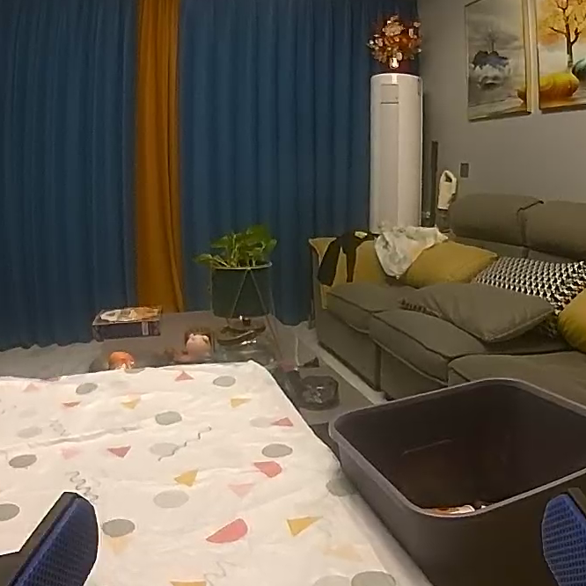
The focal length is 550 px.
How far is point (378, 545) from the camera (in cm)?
40.9
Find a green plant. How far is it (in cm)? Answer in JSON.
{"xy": [240, 249], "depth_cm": 165.0}
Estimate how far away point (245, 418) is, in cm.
64.3
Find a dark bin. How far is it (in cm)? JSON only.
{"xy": [494, 443], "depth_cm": 59.9}
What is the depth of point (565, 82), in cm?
226.8
